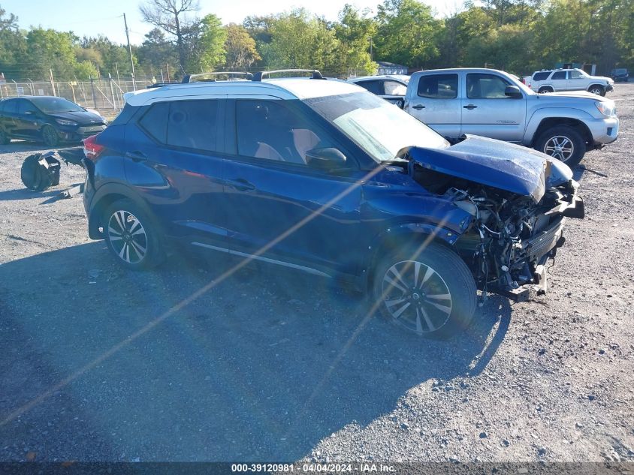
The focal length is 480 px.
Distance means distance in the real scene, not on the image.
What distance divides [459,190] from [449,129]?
6.87 m

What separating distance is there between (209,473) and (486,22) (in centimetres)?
6965

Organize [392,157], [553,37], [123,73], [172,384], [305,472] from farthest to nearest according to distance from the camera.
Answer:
[123,73], [553,37], [392,157], [172,384], [305,472]

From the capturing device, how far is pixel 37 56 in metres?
60.8

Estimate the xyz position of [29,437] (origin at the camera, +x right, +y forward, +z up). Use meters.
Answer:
(-1.70, 2.86, -1.18)

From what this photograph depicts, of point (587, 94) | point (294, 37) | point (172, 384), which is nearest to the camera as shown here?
point (172, 384)

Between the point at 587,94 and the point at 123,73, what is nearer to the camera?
the point at 587,94

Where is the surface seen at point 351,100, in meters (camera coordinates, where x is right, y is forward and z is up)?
(0.32, 4.47, 1.26)

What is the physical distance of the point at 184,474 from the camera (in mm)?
2559

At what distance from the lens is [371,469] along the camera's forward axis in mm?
2592

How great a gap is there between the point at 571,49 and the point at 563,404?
63671mm

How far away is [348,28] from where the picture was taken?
52964mm

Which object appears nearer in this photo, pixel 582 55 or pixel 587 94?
pixel 587 94

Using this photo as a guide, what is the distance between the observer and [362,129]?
4113 millimetres

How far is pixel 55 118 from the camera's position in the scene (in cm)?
1423

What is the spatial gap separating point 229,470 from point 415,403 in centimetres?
121

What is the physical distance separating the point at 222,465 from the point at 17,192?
27.7 ft

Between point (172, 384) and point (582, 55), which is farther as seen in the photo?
point (582, 55)

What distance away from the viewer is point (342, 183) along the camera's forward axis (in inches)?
149

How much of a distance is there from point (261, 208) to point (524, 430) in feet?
8.32

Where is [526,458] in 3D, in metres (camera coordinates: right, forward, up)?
(1.13, 2.61, -1.20)

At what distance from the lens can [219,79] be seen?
212 inches

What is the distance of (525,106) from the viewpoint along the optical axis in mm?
9333
